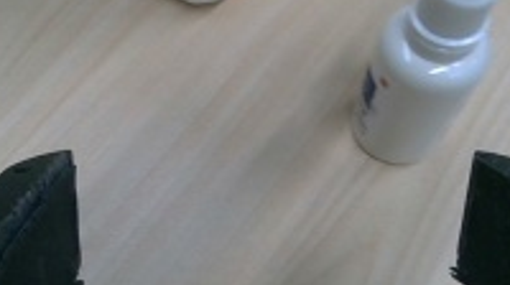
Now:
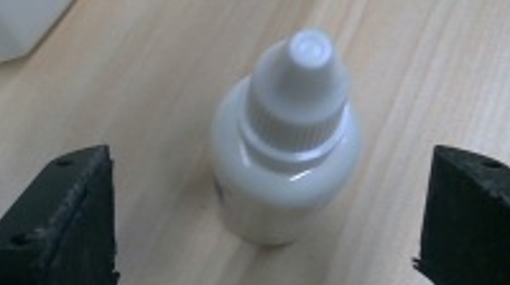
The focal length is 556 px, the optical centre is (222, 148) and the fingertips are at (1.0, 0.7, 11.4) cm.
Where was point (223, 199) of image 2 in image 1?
[369, 107]
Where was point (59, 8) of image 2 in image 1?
out of view
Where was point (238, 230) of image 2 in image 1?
[367, 146]
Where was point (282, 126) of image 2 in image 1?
[448, 9]
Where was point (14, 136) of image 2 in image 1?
[195, 59]
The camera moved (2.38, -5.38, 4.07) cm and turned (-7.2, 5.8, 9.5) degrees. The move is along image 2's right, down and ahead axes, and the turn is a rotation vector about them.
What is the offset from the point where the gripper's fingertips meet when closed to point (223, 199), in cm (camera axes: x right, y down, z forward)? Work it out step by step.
Same point in image 1: (369, 107)
Lens distortion: small
Corrected for the turn = (369, 107) rotated by (7.2, -5.8, -9.5) degrees = (298, 18)
Disparity in y = 18 - 199 = -181 px
Pixels from centre = 18 - 148 = -130 px
Depth = (focal length × move down - pixels from centre × move ahead) / disparity = (556 × (-5.38) - (-130) × 4.07) / (-181) = (-2991.28 - (-529.1)) / (-181) = -2462.18 / (-181) = 13.6 cm
Right of the camera = (x - centre x) × depth / focal length = (223 - 222) × 13.6 / 556 = 0.0 cm
Down from the camera = (y - centre y) × depth / focal length = (199 - 148) × 13.6 / 556 = 1.2 cm
Offset = (right, down, depth) - fingertips = (0.0, 1.2, 13.6) - (1.0, 0.7, 11.4) = (-1.0, 0.5, 2.2) cm
Is that point where the fingertips would close? no
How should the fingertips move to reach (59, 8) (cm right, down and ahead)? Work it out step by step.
Same point in image 1: out of view, so can't triangulate
Estimated depth ≈ 16.7 cm
Right of the camera = (x - centre x) × depth / focal length = (59 - 222) × 16.7 / 556 = -4.9 cm
Down from the camera = (y - centre y) × depth / focal length = (8 - 148) × 16.7 / 556 = -4.2 cm
Offset = (right, down, depth) - fingertips = (-4.9, -4.2, 16.7) - (1.0, 0.7, 11.4) = (-5.9, -4.9, 5.3) cm
Is that point where the fingertips would close? no
